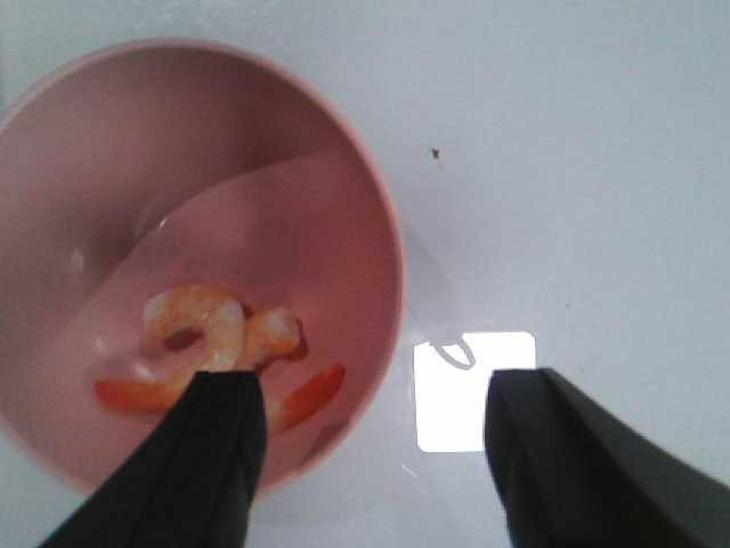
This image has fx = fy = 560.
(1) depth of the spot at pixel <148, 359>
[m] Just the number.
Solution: 0.211
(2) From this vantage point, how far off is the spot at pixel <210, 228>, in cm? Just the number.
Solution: 21.8
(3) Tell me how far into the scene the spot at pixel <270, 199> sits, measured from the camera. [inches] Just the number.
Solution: 8.5
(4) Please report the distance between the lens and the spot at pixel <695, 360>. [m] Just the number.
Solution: 0.227
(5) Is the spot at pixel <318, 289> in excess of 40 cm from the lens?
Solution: no
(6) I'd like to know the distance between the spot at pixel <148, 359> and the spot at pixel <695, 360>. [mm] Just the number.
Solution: 214
